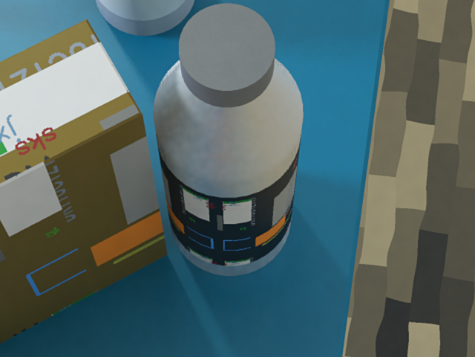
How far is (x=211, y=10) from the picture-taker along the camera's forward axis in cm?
40.8

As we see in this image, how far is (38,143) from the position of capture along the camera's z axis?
1.336ft

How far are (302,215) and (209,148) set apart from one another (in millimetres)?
137

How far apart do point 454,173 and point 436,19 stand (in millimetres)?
193

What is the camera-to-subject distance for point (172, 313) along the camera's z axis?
0.545 meters

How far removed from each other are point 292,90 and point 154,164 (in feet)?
0.455

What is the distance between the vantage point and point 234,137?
1.399 feet

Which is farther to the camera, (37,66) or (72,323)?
(72,323)

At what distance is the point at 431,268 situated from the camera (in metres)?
1.428

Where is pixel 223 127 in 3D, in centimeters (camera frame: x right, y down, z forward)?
(-0.5, -1.7, 42.3)

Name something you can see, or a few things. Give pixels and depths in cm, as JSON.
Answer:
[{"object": "bottle", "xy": [228, 141], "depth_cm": 42.8}]

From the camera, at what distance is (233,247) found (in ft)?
1.682

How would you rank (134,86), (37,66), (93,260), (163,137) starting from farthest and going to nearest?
(134,86)
(93,260)
(163,137)
(37,66)

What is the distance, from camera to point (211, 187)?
450 millimetres

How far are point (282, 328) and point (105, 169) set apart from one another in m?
0.141

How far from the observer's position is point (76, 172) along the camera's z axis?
42.5 cm

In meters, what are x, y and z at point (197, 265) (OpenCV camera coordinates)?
(-0.017, 0.037, 0.552)

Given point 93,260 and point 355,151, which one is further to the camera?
point 355,151
